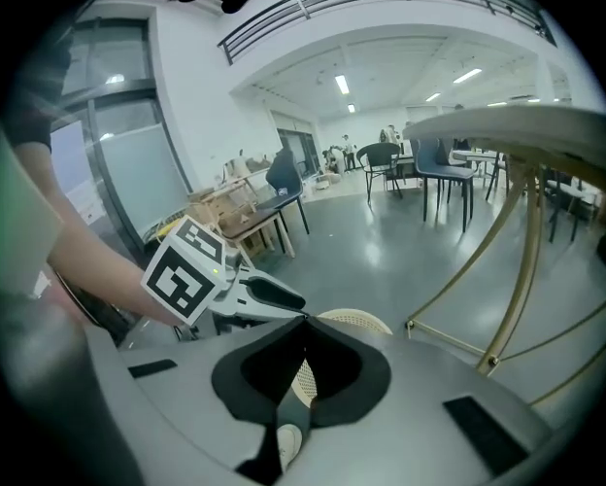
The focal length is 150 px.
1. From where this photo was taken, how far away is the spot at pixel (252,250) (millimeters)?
1383
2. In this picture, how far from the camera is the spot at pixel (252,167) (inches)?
63.6
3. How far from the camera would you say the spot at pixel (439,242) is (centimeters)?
81.4
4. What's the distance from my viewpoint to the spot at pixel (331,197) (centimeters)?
250.7
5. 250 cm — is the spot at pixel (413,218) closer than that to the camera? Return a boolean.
true
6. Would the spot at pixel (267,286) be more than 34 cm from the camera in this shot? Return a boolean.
false
